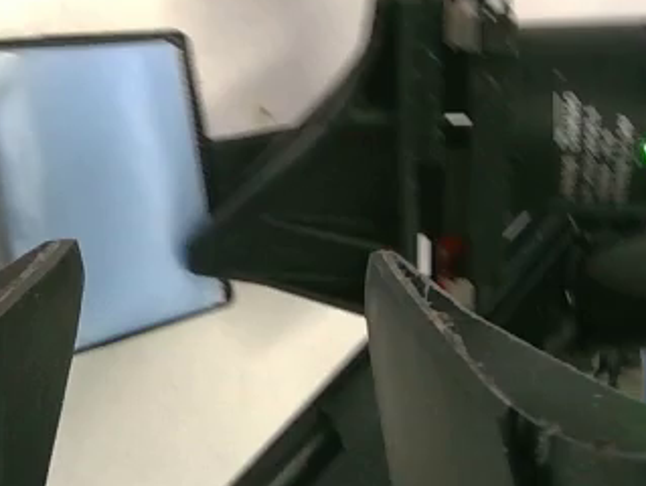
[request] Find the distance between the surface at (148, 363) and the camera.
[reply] approximately 27.4 cm
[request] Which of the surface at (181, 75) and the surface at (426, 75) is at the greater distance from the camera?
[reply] the surface at (181, 75)
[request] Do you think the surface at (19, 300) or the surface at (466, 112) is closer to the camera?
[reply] the surface at (19, 300)
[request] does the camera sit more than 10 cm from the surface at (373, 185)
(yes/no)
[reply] yes
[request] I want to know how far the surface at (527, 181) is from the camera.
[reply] approximately 22.2 cm
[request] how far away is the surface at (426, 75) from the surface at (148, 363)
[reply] approximately 14.0 cm
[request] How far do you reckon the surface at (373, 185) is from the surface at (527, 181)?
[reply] approximately 4.2 cm
